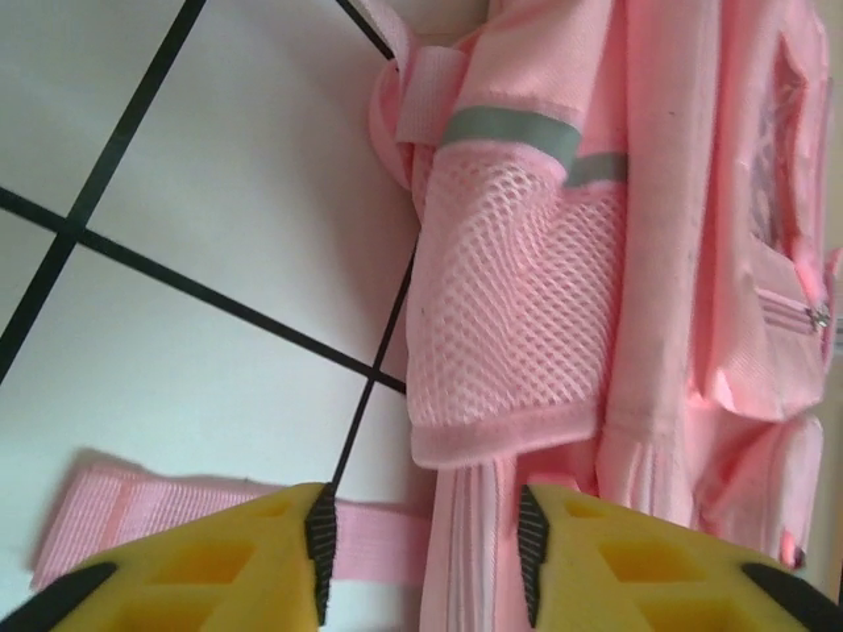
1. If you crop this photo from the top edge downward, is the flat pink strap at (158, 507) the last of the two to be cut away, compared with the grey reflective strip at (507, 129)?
yes
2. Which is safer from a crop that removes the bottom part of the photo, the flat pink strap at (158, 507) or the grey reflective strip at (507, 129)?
the grey reflective strip
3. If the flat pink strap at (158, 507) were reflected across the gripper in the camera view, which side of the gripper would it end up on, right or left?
right
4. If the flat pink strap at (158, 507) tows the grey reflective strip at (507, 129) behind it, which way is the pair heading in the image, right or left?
left
